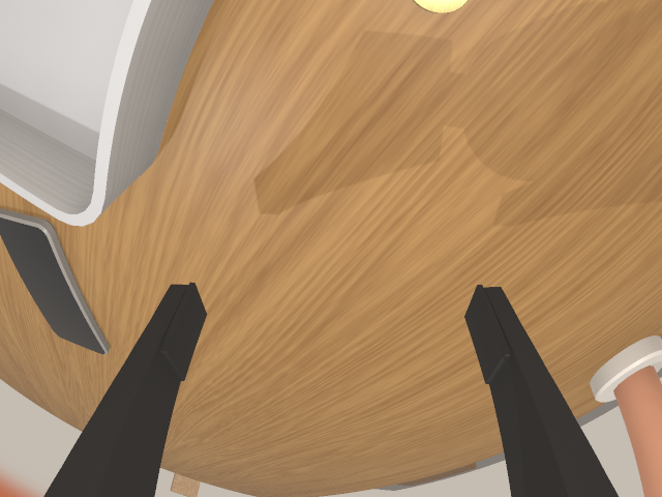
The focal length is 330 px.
Operator: Which do the jaws come closer to, pixel [292, 63] or pixel [581, 331]? Answer in a sentence.
Robot: Between pixel [292, 63] and pixel [581, 331], my fingertips are closest to pixel [292, 63].
Operator: Find the left/right offset of the phone relative to the tips of the gripper. Report lengths in cm. Answer in a sentence.
Robot: Centering the tool tip on the phone calls for a sideways translation of 20.0 cm left.
Operator: if the hand moves 3 cm straight ahead, does it still fall short of the phone
True or false?
Robot: True.
Operator: Would you say pixel [339, 241] is less than 3 cm from the gripper's fingertips? True or false?
Robot: False.
